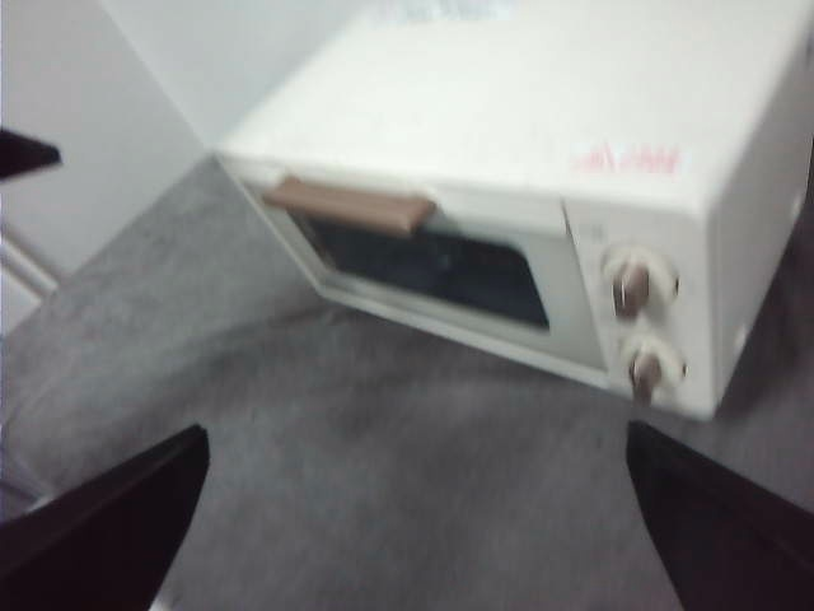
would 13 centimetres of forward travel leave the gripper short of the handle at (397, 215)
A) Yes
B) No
A)
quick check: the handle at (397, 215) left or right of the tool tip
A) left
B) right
A)
